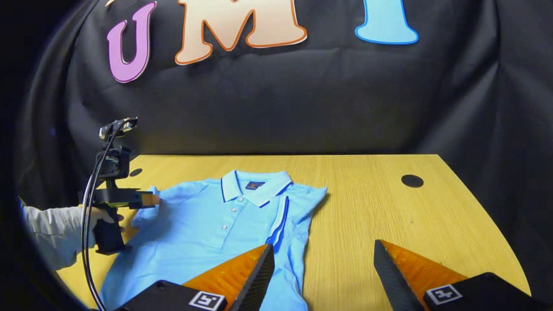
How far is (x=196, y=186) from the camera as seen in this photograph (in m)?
0.48

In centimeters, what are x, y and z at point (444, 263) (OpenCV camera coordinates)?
(23.9, 18.9, 18.6)

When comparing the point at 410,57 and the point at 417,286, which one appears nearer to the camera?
the point at 417,286

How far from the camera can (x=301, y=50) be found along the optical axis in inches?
17.16

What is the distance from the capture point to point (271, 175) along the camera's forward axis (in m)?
0.49

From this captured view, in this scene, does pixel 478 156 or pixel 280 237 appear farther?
pixel 478 156

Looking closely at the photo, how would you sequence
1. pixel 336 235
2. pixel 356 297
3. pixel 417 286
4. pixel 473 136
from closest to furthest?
pixel 417 286 → pixel 356 297 → pixel 336 235 → pixel 473 136

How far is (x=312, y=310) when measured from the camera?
0.19m

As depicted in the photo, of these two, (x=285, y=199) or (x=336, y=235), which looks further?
(x=285, y=199)

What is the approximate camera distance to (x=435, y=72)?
385 mm

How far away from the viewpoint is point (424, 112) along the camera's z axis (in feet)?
1.50

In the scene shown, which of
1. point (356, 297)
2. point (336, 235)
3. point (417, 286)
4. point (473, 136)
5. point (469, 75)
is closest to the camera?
point (417, 286)

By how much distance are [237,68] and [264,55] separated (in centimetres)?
7.9

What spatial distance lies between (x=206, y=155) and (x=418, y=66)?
706mm

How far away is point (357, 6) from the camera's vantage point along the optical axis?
350 mm

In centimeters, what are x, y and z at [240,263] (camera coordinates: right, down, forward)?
(-2.7, 7.7, 11.3)

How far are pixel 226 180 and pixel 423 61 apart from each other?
61.1cm

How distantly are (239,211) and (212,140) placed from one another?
0.31 meters

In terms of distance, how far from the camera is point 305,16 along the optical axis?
0.39m

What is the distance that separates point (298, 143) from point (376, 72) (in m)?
0.31

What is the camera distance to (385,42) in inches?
15.00

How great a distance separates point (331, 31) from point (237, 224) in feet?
1.72

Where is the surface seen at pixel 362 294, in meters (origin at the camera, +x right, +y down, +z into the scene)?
(0.099, 0.211, 0.193)
